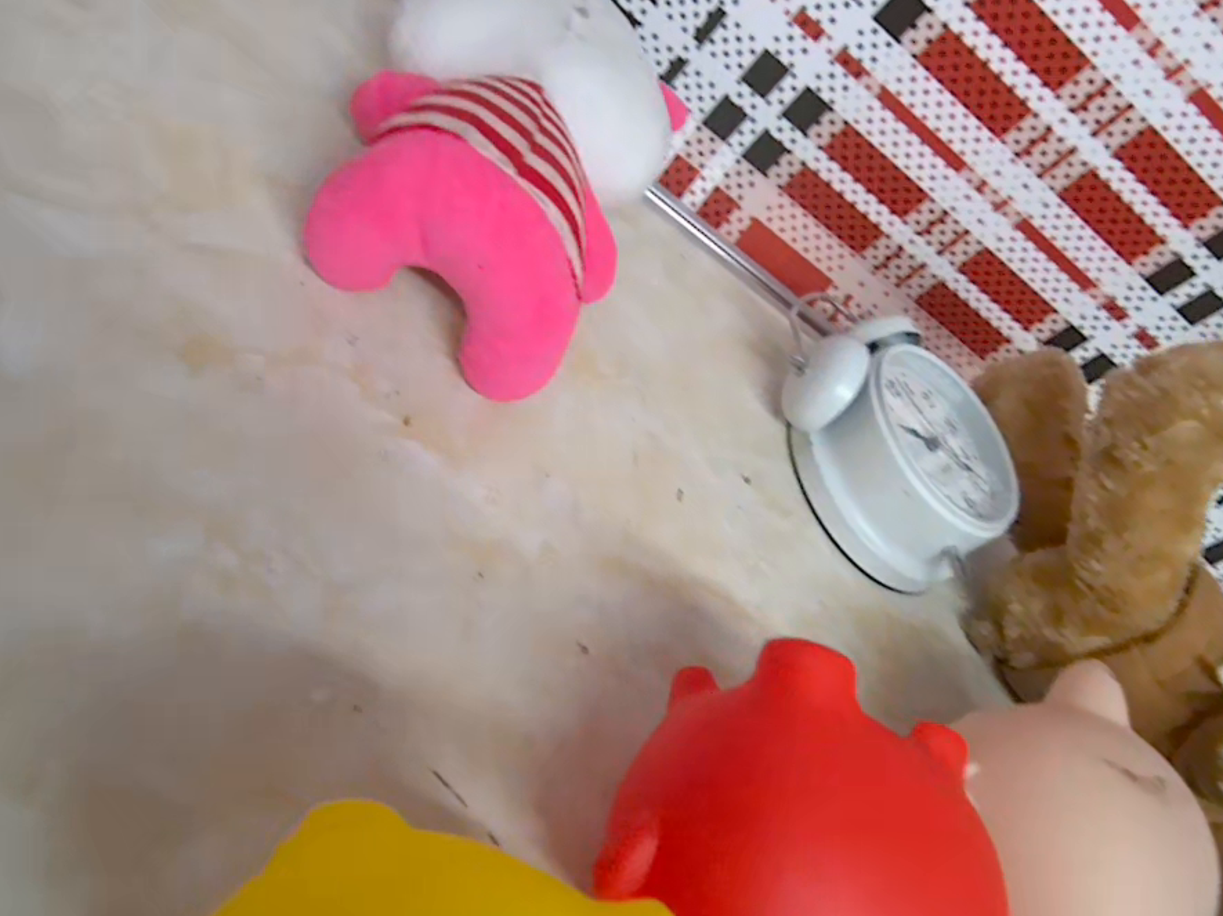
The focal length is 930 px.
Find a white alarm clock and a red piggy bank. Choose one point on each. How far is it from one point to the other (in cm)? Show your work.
White alarm clock: at (893, 435), depth ~ 43.6 cm
Red piggy bank: at (800, 826), depth ~ 23.8 cm
Offset across the image ~ 13.3 cm
Depth offset = 43.6 - 23.8 = 19.8 cm
Straight-line distance = sqrt(offset across the image**2 + depth offset**2) = sqrt(13.3**2 + 19.8**2) = 23.9 cm
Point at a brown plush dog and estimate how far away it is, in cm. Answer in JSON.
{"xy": [1104, 590], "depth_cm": 43.1}
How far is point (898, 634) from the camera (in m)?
0.459
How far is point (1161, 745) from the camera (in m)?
0.431
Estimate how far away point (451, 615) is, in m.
0.312
